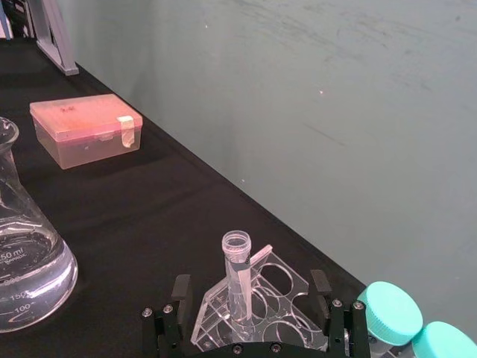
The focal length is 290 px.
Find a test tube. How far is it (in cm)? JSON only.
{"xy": [235, 242], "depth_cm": 19.3}
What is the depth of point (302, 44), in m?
0.644
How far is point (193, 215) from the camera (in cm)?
37.1
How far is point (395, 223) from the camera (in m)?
0.643
